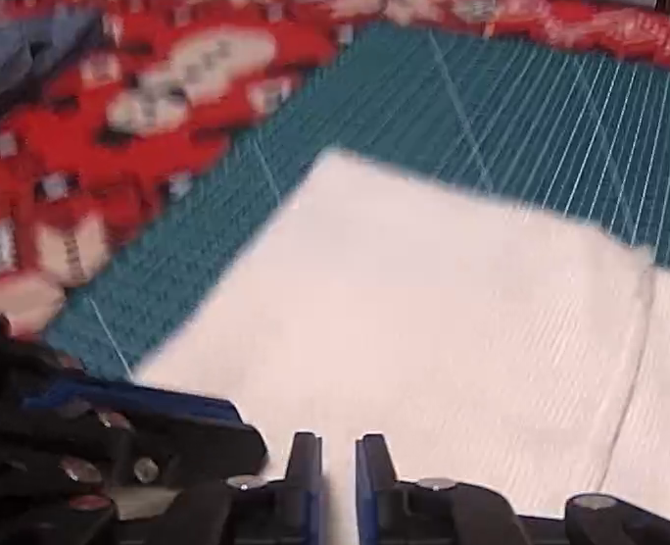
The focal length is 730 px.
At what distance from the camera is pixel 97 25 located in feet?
1.508

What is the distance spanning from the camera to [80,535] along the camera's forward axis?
0.077 m

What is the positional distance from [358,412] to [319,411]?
0.034 ft

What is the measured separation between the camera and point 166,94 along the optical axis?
1.322 ft

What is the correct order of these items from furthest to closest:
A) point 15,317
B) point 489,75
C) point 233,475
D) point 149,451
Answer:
point 489,75 > point 15,317 > point 233,475 > point 149,451

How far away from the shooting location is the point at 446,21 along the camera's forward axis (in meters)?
0.452

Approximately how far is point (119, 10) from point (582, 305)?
1.469 feet

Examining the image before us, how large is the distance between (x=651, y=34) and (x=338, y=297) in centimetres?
33.7

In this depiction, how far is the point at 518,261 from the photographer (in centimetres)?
22.4

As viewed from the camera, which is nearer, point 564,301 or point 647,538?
point 647,538

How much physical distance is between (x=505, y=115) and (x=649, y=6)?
5.154 feet

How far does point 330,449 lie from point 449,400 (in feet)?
0.113

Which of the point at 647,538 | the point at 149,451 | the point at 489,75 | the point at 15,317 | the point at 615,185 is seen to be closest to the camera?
the point at 647,538

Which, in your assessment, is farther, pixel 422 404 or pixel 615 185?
pixel 615 185

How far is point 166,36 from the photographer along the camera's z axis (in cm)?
46.8

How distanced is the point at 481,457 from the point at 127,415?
8.8 centimetres

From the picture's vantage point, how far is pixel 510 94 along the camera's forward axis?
14.51 inches

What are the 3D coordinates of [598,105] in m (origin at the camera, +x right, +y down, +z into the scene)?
(0.138, -0.087, 0.356)

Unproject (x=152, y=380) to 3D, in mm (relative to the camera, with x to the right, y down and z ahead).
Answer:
(-52, 31, 203)

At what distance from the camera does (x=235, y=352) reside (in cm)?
20.8

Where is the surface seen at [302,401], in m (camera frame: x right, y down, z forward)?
(-0.009, 0.035, 0.195)

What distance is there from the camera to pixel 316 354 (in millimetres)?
206

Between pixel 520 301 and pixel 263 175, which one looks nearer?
pixel 520 301
